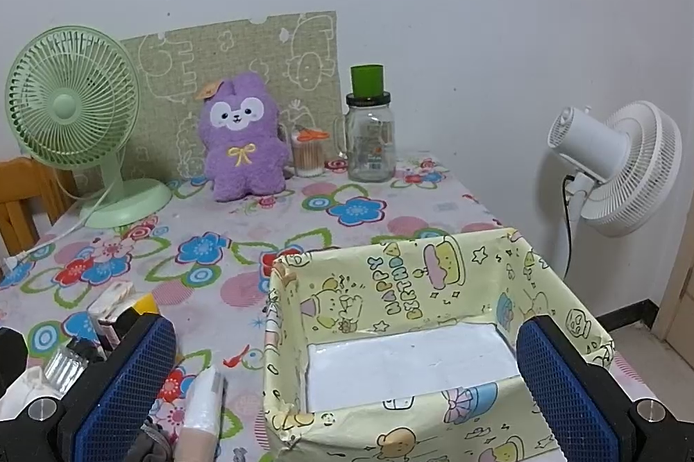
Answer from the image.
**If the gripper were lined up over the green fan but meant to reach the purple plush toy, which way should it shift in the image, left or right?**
right

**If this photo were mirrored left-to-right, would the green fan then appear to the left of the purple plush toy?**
no

